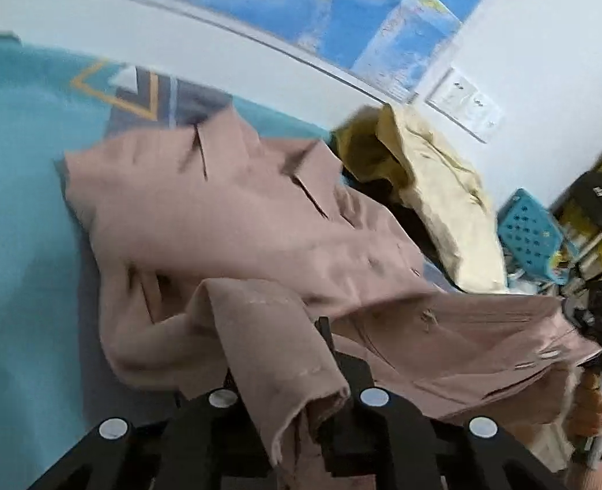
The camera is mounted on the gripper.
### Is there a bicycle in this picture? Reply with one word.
No

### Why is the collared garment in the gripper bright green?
It isn't green; the garment is a dusty pink.

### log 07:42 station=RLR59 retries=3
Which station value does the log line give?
RLR59

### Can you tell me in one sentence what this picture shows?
A black gripper holds part of a rumpled, dusty-pink collared garment over a teal and grey surface, with a pale yellow cloth or bag and a blue basket near a white wall.

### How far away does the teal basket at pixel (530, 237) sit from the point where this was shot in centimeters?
100.6cm

